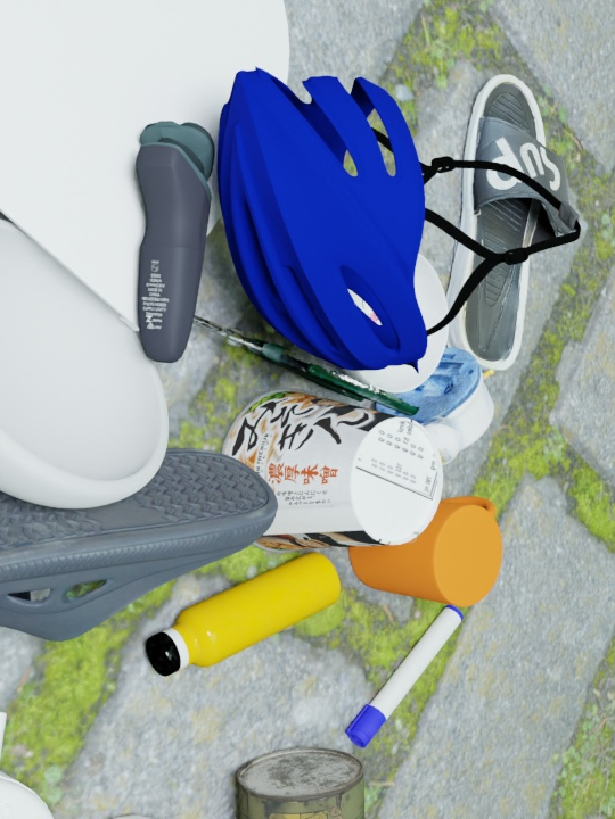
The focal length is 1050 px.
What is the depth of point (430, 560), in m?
0.79
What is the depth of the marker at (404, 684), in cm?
86.6
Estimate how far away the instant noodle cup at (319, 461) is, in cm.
74.1
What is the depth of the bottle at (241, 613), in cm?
73.3
